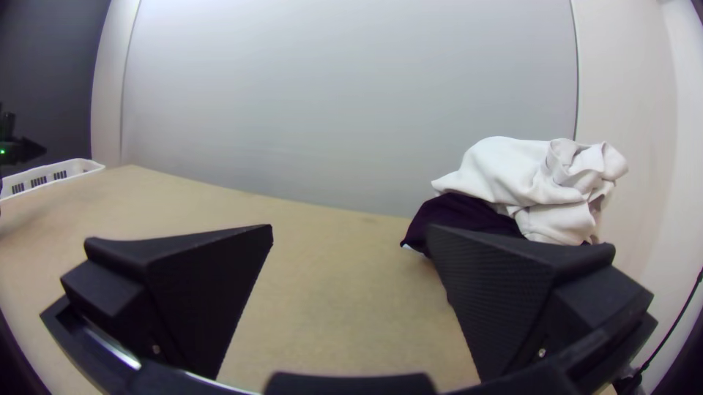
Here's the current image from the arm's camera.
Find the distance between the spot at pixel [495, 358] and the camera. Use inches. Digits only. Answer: 1.9
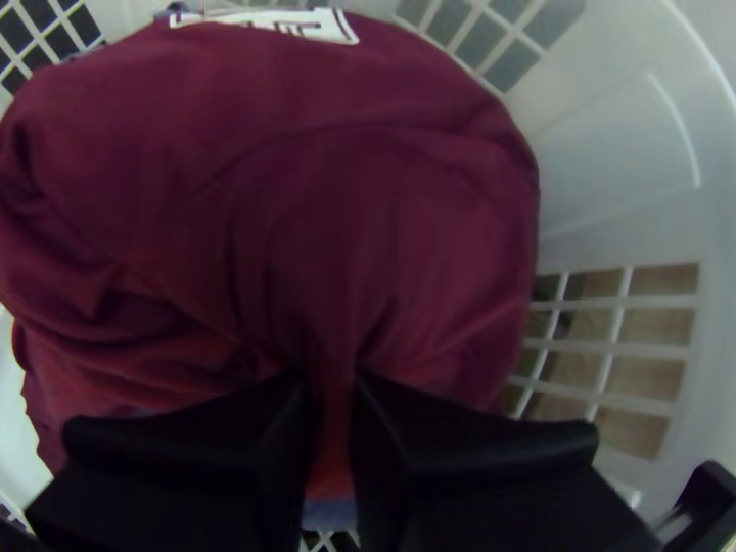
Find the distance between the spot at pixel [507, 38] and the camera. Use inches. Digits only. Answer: 5.5
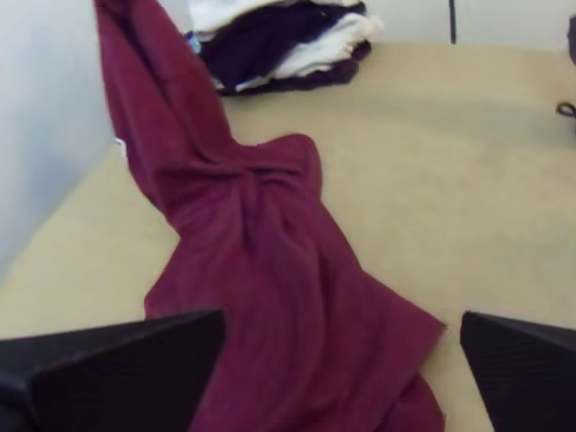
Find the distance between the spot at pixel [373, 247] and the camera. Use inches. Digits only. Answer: 13.2
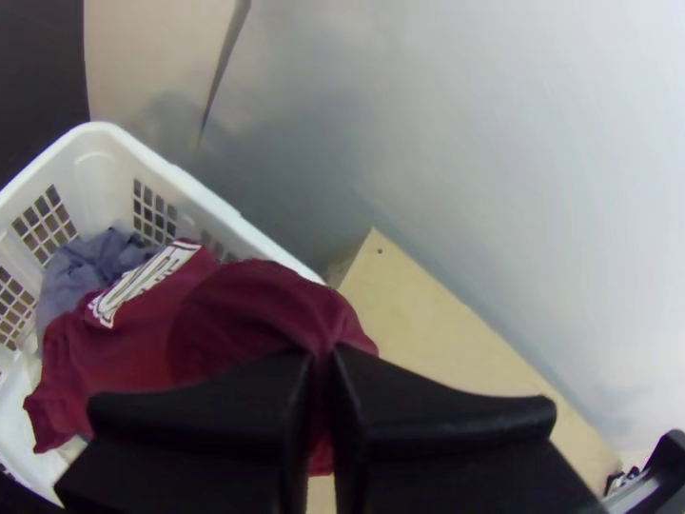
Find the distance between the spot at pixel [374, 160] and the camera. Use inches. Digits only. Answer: 20.6
